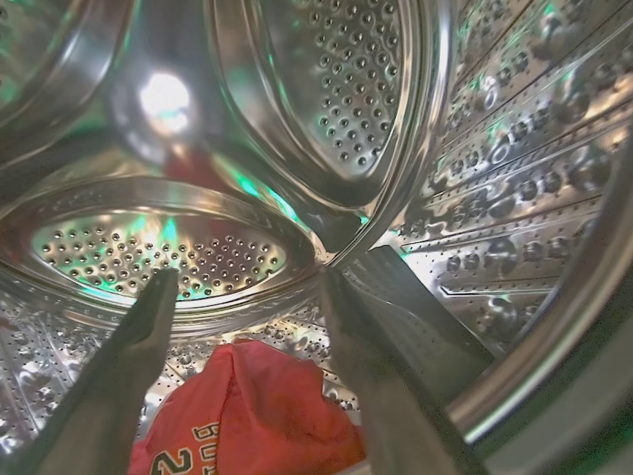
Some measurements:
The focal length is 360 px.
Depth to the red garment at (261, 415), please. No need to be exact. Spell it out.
nine inches
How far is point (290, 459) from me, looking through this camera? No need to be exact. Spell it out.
eight inches
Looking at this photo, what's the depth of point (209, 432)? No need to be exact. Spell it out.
nine inches
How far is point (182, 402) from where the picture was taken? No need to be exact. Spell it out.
ten inches
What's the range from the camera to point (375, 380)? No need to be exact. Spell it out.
three inches
